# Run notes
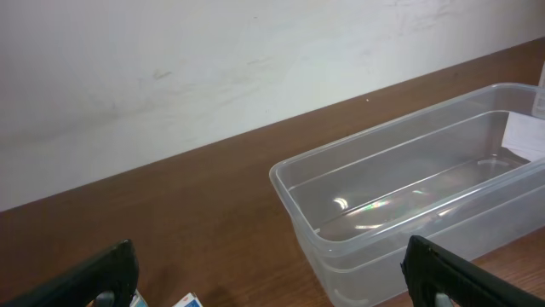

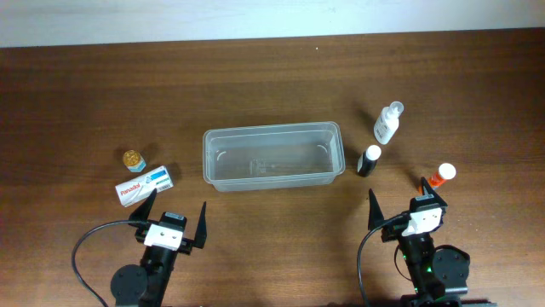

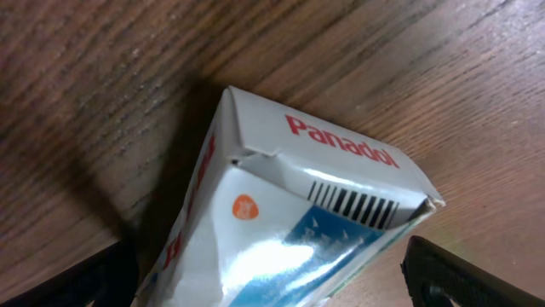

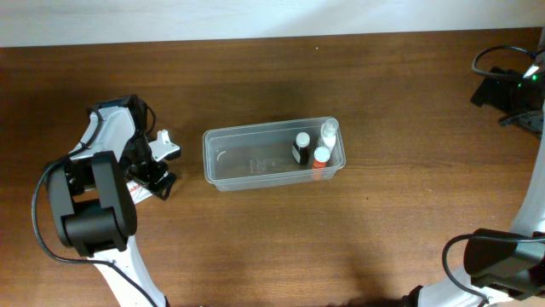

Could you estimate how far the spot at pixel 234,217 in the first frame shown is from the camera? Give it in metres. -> 0.388
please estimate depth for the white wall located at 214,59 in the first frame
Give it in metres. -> 0.556
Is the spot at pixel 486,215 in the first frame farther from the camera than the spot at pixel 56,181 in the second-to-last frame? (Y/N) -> Y
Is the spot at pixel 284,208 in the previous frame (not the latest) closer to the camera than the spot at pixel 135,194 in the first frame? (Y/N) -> Y
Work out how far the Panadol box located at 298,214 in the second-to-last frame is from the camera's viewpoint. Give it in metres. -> 0.051
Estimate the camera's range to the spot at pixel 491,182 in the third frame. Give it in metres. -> 0.101
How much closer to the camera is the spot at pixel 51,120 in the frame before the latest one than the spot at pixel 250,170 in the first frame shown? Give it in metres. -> 0.426
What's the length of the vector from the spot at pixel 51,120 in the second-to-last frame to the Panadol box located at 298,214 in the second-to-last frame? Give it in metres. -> 0.060
